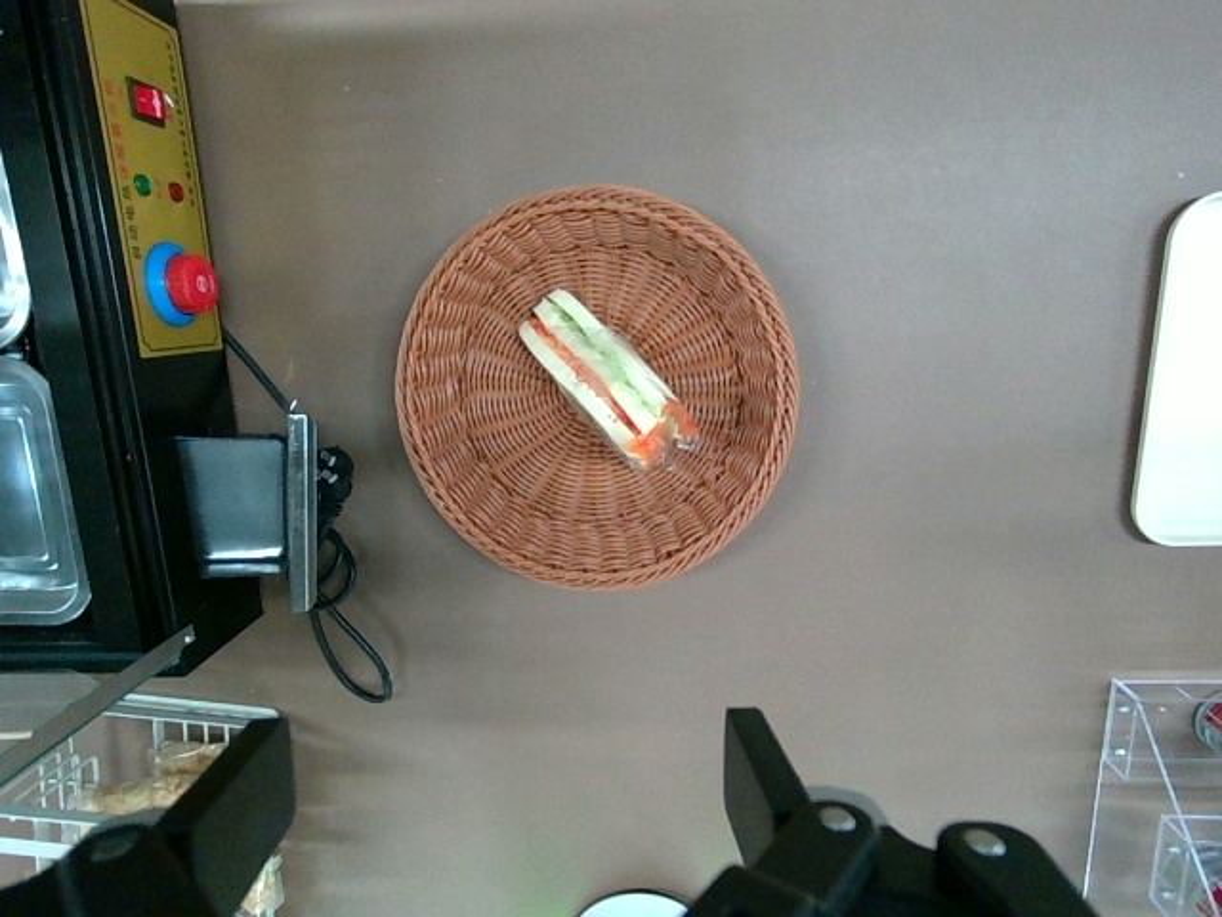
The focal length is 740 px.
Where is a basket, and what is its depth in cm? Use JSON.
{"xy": [497, 470], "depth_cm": 59.4}
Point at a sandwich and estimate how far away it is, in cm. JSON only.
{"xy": [606, 375], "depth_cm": 48.6}
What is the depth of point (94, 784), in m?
0.696
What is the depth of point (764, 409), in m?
0.543
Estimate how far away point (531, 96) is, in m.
0.546
